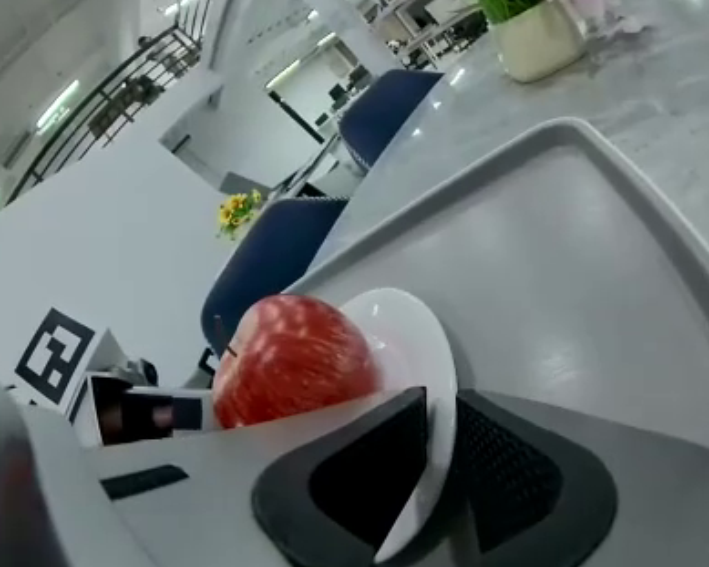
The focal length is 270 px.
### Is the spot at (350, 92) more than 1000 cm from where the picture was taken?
no

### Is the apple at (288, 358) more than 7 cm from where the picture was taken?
yes

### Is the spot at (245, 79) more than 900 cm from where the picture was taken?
no

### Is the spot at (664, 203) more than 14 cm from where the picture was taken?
no

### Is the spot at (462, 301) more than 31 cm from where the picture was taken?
no

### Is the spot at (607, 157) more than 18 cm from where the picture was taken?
no

